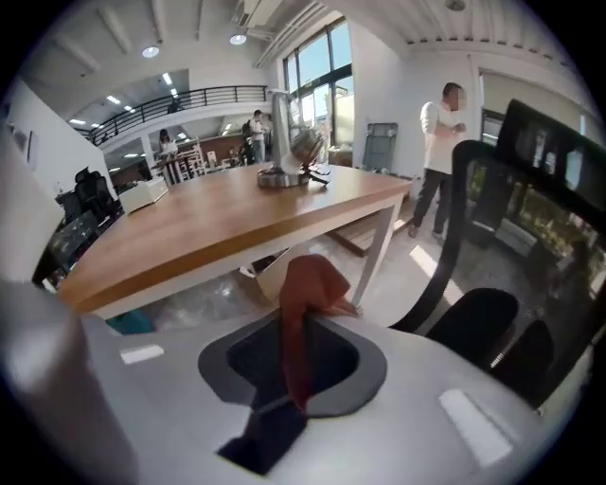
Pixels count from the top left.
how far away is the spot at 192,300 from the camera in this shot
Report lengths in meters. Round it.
0.89 m or so.
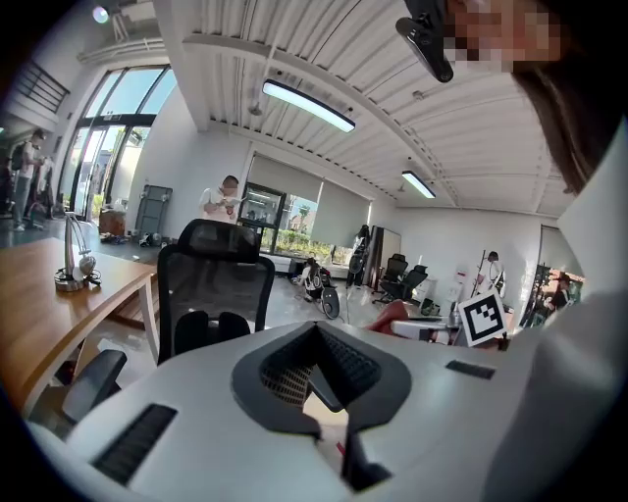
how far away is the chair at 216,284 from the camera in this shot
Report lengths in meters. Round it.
0.57 m or so.
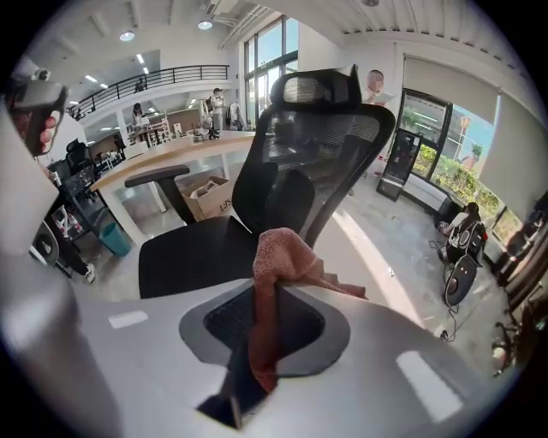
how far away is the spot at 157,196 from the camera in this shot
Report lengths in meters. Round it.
1.18 m or so.
